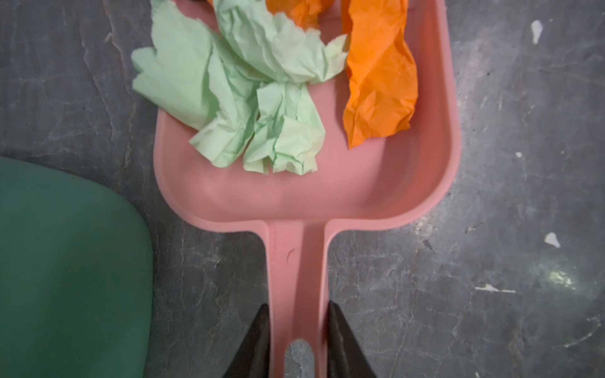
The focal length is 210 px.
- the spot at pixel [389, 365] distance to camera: 0.149 m.
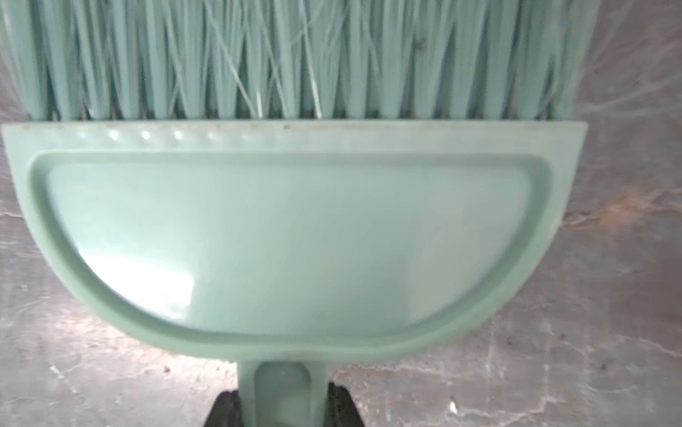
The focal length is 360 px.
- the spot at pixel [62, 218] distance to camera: 0.071 m.
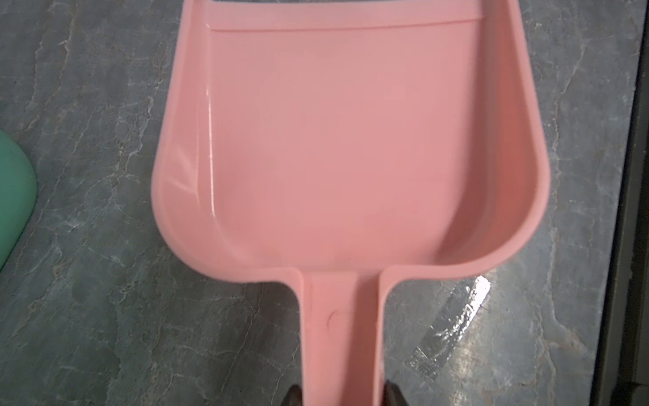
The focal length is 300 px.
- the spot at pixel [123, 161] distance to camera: 0.227 m.
